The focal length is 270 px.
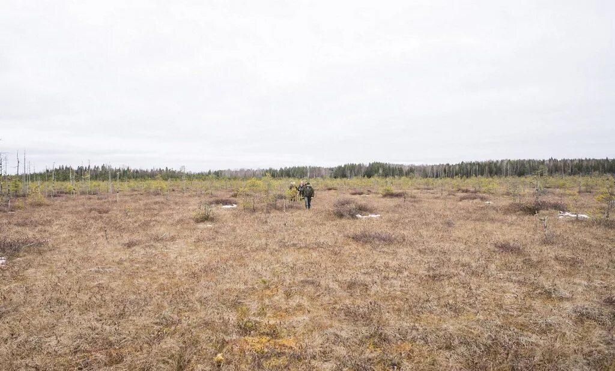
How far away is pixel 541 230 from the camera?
1365 cm

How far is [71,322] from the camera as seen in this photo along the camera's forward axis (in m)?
5.85

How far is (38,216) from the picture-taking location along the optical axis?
62.8ft

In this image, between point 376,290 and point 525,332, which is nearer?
point 525,332

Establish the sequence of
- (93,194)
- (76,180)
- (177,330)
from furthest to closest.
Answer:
(76,180) > (93,194) > (177,330)

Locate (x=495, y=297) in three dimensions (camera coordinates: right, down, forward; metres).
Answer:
(4.83, 2.87, 7.03)

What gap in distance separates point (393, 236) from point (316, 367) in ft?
29.2

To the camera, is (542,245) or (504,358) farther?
(542,245)

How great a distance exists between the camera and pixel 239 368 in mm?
4566

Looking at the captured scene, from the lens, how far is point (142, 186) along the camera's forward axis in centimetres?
4666

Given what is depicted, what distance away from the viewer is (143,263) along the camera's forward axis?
32.2 feet

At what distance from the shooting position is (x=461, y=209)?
69.1 feet

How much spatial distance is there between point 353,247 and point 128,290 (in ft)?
26.3

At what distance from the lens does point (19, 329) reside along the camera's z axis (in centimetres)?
550

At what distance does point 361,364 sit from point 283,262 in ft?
18.4

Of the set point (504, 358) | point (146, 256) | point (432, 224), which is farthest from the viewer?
point (432, 224)

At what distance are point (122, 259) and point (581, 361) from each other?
41.7 ft

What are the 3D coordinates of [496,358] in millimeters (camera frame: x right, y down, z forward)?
(3239, 2962, 4684)

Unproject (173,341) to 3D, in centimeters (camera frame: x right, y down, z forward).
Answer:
(-253, 295, 516)

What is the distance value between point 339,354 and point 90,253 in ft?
36.1

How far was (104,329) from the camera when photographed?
5.57 m

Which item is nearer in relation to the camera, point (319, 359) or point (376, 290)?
point (319, 359)

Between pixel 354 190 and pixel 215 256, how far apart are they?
35224 millimetres
